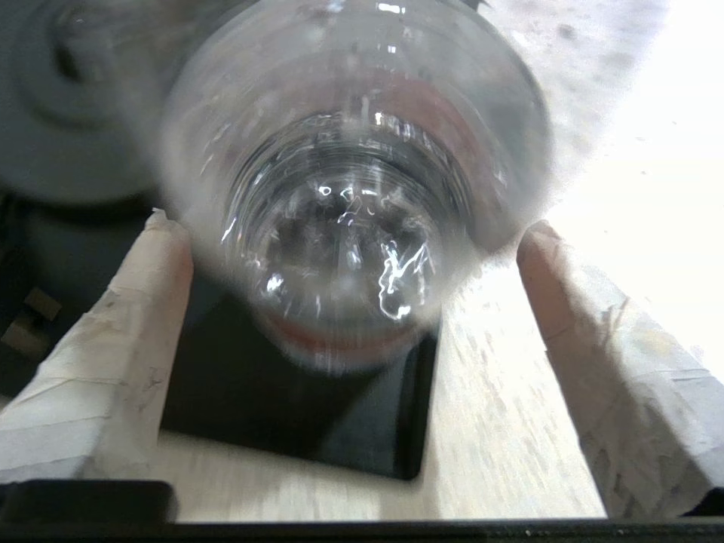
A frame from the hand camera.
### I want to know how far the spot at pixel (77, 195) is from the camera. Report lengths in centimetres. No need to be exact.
18

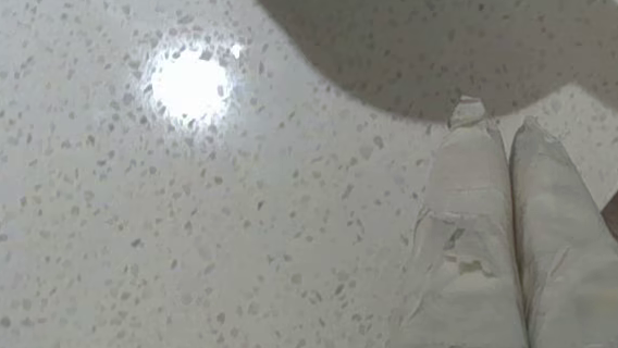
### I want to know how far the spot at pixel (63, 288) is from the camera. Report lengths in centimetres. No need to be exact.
27

